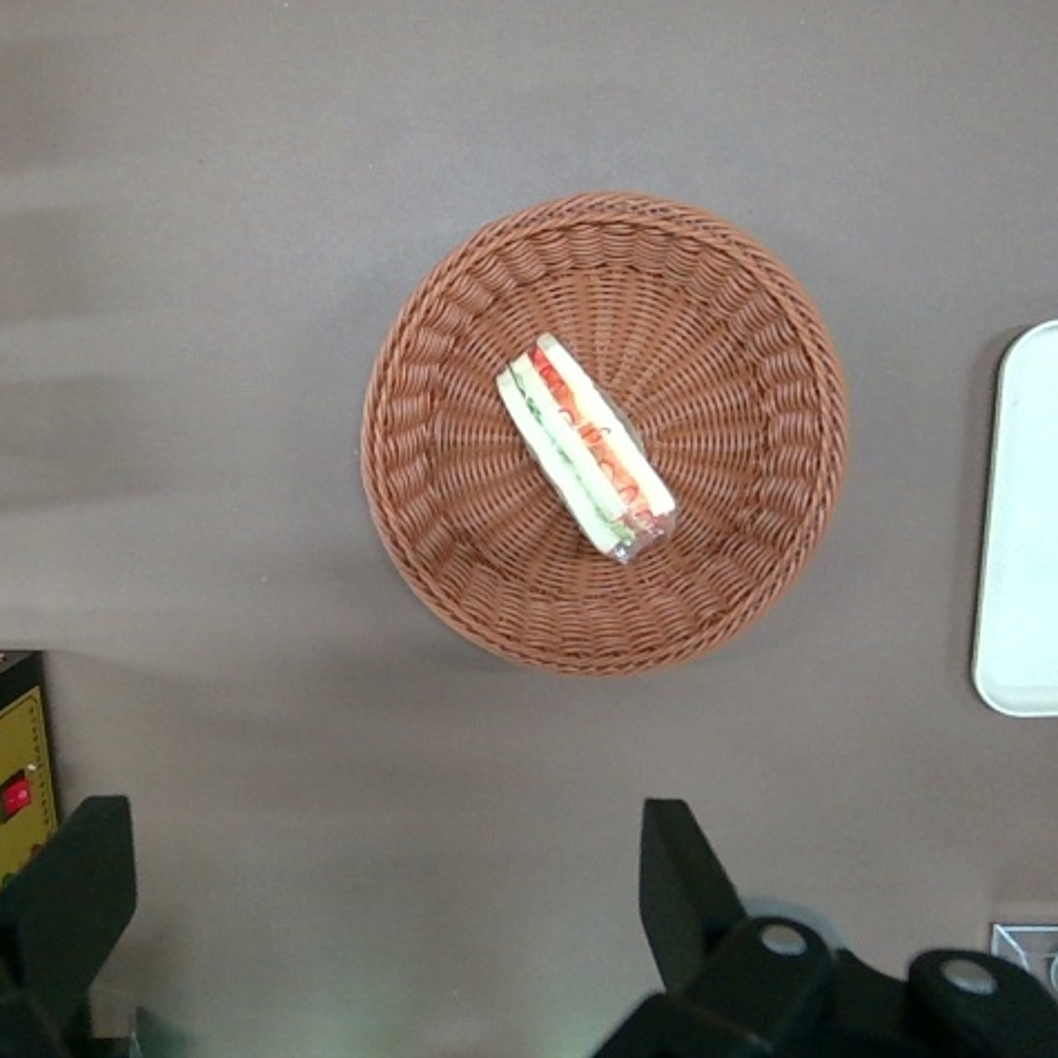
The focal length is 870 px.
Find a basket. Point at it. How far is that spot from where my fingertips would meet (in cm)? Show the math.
Where the fingertips would meet: pixel (394, 811), depth ≈ 16.3 cm
Basket: pixel (720, 281), depth ≈ 52.2 cm
Ahead = object depth - fingertip depth = 52.2 - 16.3 = 35.9 cm
Right of the fingertips ≈ 17.1 cm
Down from the fingertips ≈ -20.6 cm
Straight-line distance = √(ahead² + right² + down²) = √(35.9² + 17.1² + (-20.6)²) = 44.8 cm
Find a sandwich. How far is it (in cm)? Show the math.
Position in the image: (589, 448)
Opposite edges: (546, 473), (624, 422)
Span in the image = √((624 - 546)² + (473 - 422)²) = 93 px
Physical span ≈ 5.2 cm
Depth = focal length · physical span / span in the image = 870 · 5.2 / 93 = 48.6 cm
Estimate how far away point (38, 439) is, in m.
0.598
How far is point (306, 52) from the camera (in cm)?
53.9
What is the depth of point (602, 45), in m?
0.529
